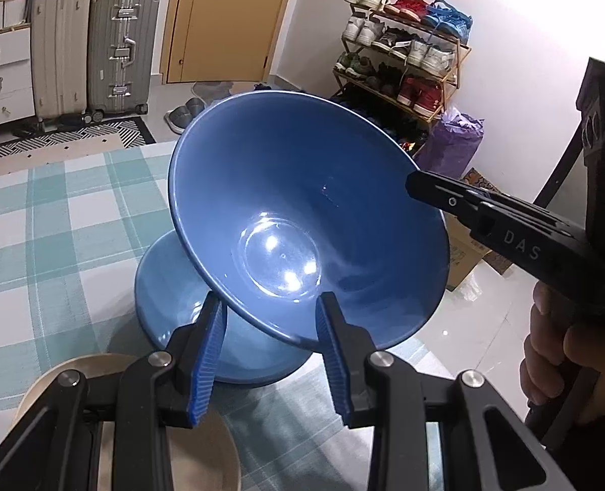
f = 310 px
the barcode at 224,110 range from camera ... can't see any barcode
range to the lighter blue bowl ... 35 cm
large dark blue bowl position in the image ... 304,215
